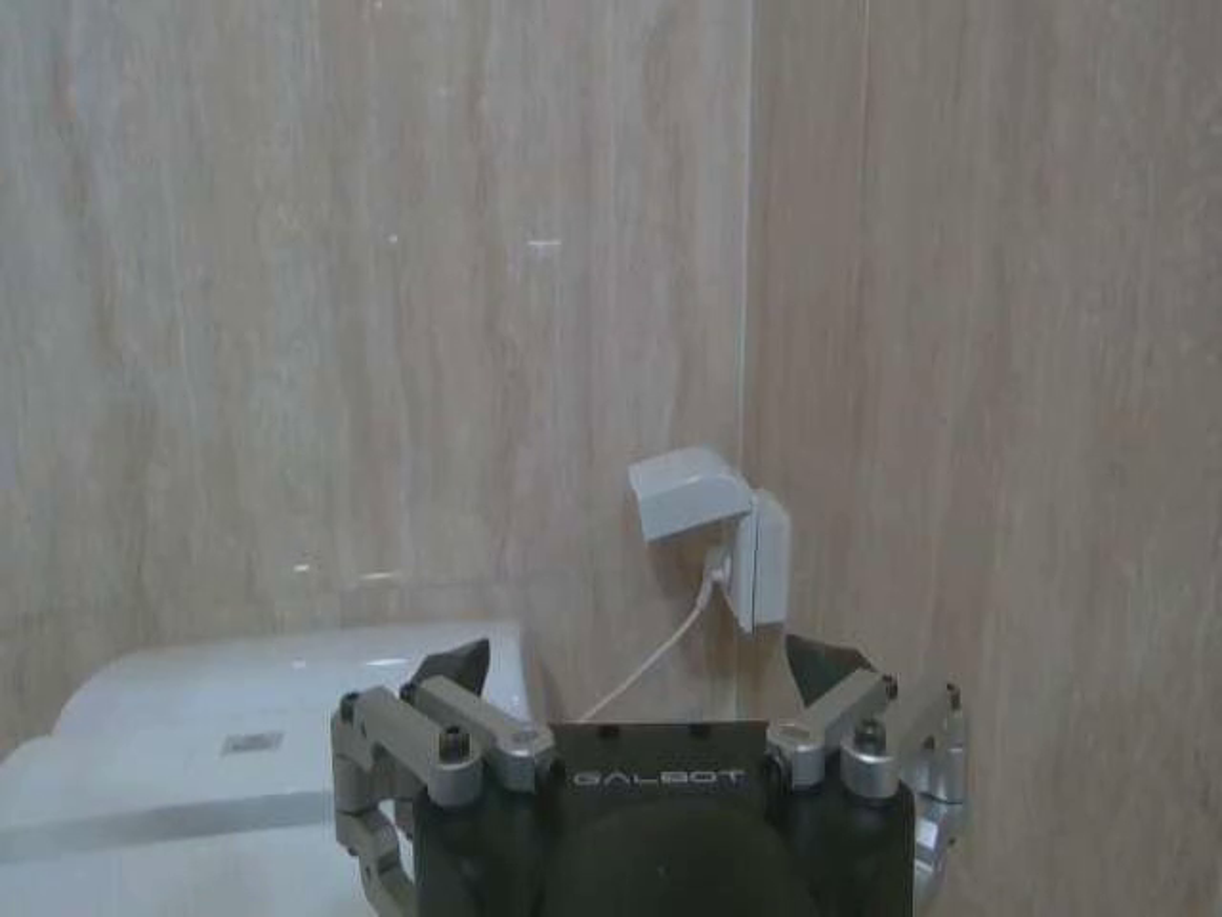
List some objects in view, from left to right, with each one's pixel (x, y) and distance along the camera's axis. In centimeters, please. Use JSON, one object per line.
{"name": "white toilet", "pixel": [191, 780], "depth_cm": 46.2}
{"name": "white electrical outlet", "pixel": [682, 490], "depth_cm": 61.1}
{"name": "white power cord", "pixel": [716, 564], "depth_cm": 65.9}

